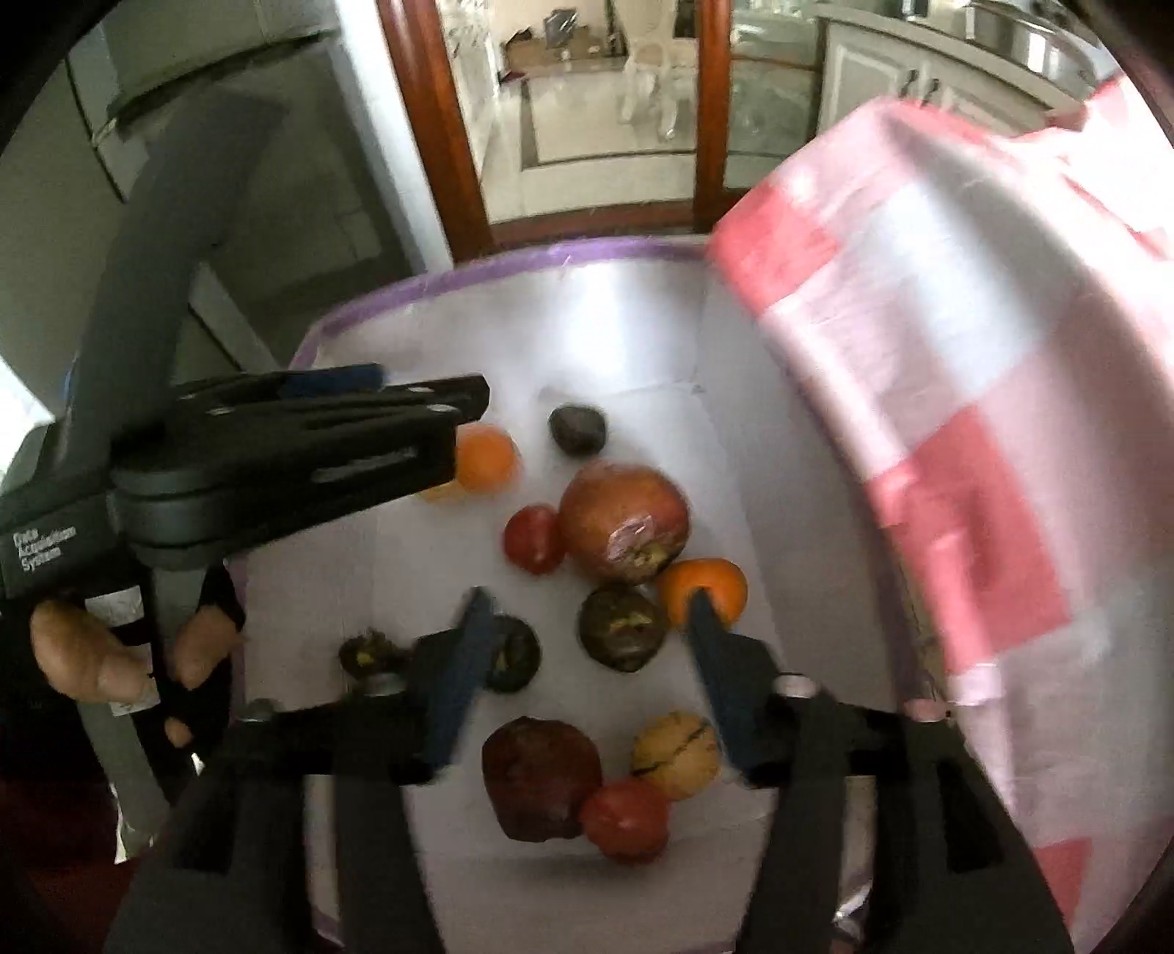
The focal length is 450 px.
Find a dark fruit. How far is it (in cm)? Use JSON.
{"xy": [622, 626], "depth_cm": 20.7}
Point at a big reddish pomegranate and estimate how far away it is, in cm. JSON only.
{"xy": [624, 523], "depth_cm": 20.5}
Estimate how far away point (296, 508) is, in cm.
7.4
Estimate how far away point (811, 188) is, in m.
0.101
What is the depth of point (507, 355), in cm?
27.6
